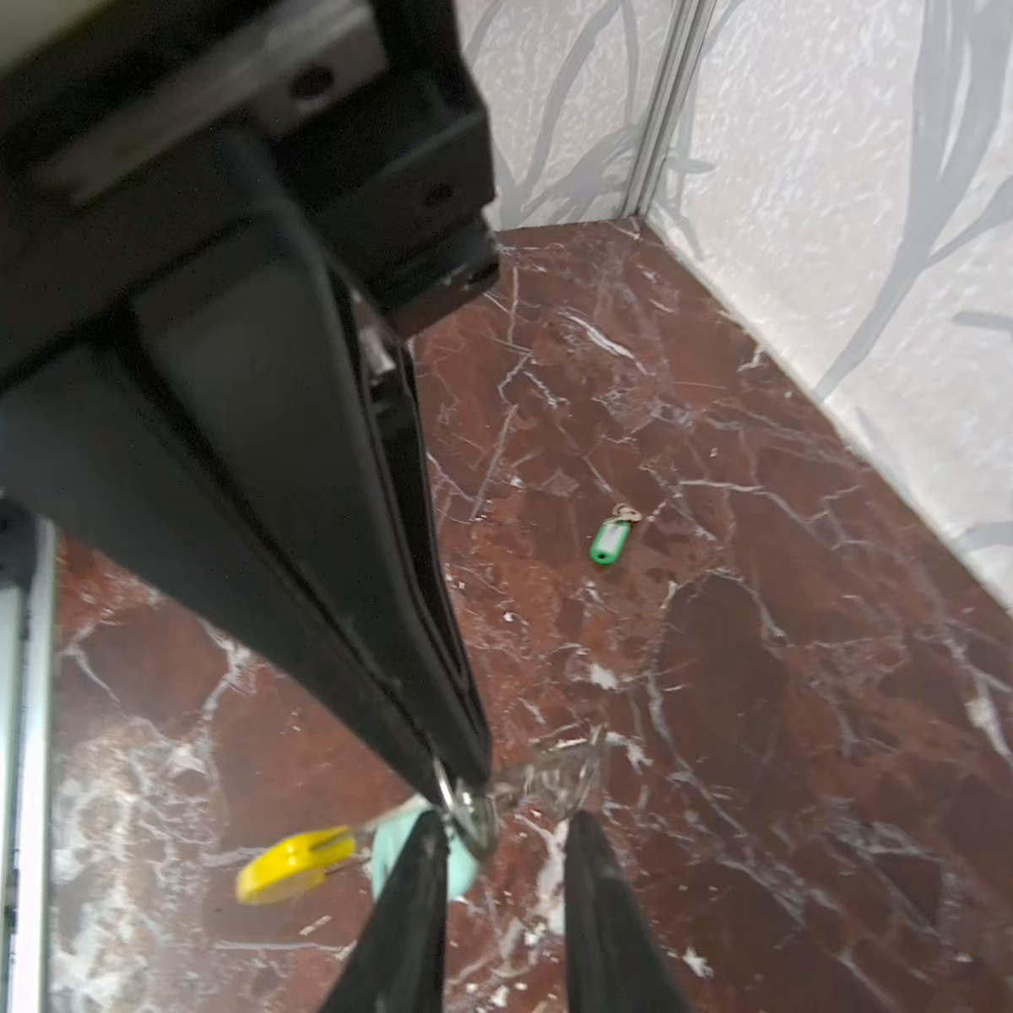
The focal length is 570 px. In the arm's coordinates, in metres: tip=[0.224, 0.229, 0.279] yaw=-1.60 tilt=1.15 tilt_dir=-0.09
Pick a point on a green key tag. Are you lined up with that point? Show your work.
Green key tag: pixel (613, 533)
Spot straight below the gripper: (484, 851)
Offset right in the image ≈ 0.134 m
Offset up in the image ≈ 0.263 m
Image right, in the arm's axes = (cos(yaw), sin(yaw)) = (cos(-1.60), sin(-1.60)) = (-0.029, -1.000)
Image up, in the arm's axes = (-sin(yaw), cos(yaw)) = (1.000, -0.029)
Move = offset right * image right + offset up * image up = 0.134 * (-0.029, -1.000) + 0.263 * (1.000, -0.029) = (0.259, -0.142) m
Target = tip + move = (0.224, 0.229) + (0.259, -0.142) = (0.483, 0.087) m
Length of the move = sqrt(0.259^2 + (-0.142)^2) = 0.295 m
Lined up (within 0.02 m)? 0.295 >= 0.02, so no
